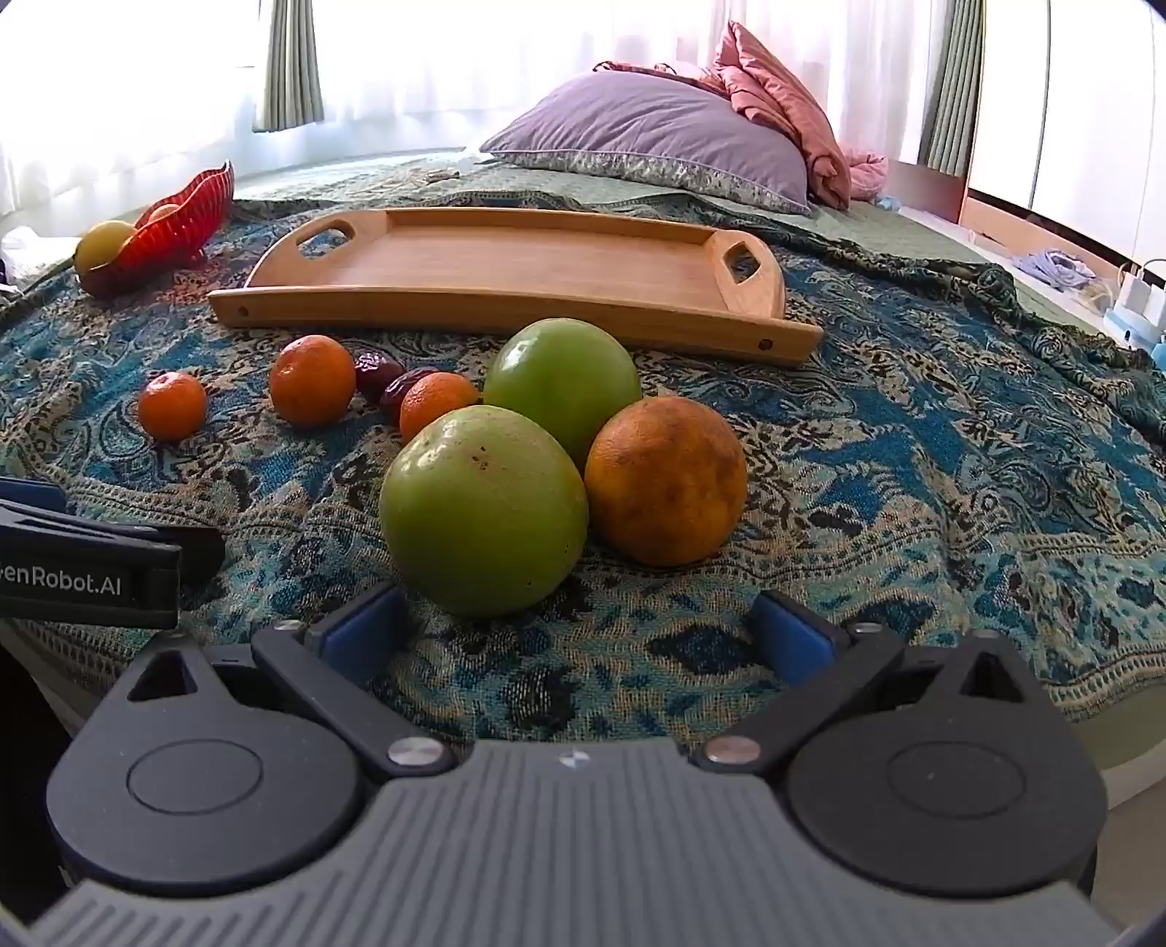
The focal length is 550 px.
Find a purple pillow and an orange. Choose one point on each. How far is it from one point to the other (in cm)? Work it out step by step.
Purple pillow: pixel (648, 138), depth: about 87.9 cm
Orange: pixel (667, 480), depth: about 14.6 cm
Gap in the image plane: about 62.6 cm
Depth gap = 87.9 - 14.6 = 73.3 cm
Straight-line distance = sqrt(gap in the image plane^2 + depth gap^2) = sqrt(62.6^2 + 73.3^2) = 96.4 cm
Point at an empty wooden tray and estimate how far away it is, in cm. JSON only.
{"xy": [509, 256], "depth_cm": 39.5}
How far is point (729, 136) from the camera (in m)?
0.843
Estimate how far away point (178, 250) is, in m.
0.398
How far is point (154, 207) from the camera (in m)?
0.474
